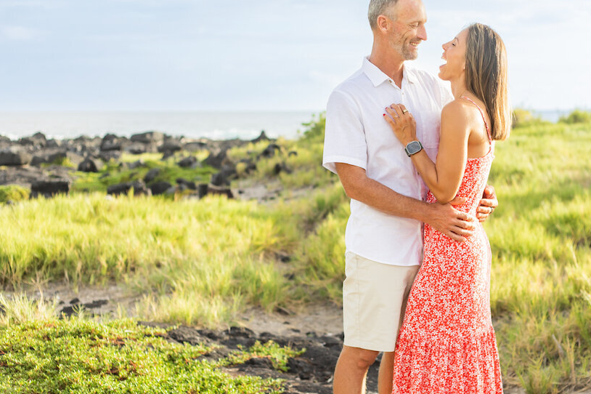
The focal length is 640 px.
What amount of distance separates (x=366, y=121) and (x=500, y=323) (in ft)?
10.7

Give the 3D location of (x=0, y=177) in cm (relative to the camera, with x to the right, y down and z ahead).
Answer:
(-646, -42, 1470)

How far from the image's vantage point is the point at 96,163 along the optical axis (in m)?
18.3

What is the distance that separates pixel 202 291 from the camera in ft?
21.2

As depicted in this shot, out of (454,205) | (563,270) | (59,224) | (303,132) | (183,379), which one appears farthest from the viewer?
(303,132)

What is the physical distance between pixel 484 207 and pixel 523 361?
6.78 ft

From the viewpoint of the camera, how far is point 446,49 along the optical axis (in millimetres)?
3249

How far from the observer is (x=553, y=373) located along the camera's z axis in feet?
14.8

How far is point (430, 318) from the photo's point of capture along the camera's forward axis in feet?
10.5

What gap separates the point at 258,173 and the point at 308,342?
10.6 metres

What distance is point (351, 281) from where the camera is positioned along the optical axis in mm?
3313

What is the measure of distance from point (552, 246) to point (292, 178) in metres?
7.91

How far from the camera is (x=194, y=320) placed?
19.0 feet

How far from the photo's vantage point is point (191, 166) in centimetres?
1900

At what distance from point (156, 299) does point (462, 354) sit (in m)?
3.94

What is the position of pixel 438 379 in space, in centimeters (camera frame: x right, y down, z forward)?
(72, 93, 320)

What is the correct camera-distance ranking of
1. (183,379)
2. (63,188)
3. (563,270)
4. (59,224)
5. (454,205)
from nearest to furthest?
(454,205) < (183,379) < (563,270) < (59,224) < (63,188)

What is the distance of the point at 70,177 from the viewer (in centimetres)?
1670

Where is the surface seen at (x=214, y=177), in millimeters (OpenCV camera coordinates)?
(-1902, -453, 15430)

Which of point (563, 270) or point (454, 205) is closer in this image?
point (454, 205)

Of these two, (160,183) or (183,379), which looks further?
(160,183)

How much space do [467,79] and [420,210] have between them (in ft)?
2.26
